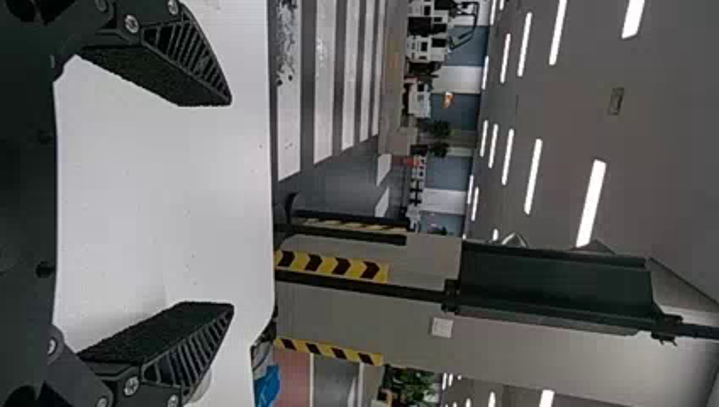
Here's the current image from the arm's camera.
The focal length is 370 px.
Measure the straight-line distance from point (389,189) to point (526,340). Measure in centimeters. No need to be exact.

It comes to 695 cm.

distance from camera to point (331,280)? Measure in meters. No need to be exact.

1.56 m.

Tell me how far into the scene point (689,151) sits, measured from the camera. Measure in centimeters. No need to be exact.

The depth is 247 cm.

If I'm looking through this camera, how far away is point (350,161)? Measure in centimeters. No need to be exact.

About 455 cm from the camera.

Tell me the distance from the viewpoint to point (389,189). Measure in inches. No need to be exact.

Around 359 in.

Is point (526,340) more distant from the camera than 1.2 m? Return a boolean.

true

